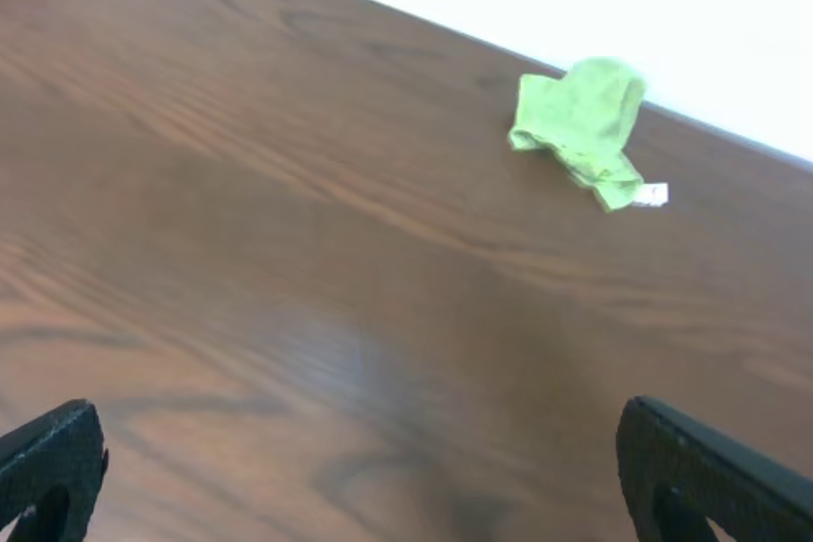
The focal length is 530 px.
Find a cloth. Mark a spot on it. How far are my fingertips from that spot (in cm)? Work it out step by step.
Where the fingertips would meet: pixel (350, 439), depth ~ 9.5 cm
Cloth: pixel (577, 109), depth ~ 54.2 cm
Ahead = object depth - fingertip depth = 54.2 - 9.5 = 44.7 cm
Right of the fingertips ~ 23.1 cm
Down from the fingertips ~ -17.2 cm
Distance = sqrt(ahead**2 + right**2 + down**2) = sqrt(44.7**2 + 23.1**2 + (-17.2)**2) = 53.2 cm
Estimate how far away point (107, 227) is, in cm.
40.0
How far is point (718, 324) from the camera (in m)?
0.46
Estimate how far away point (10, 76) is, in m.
0.47
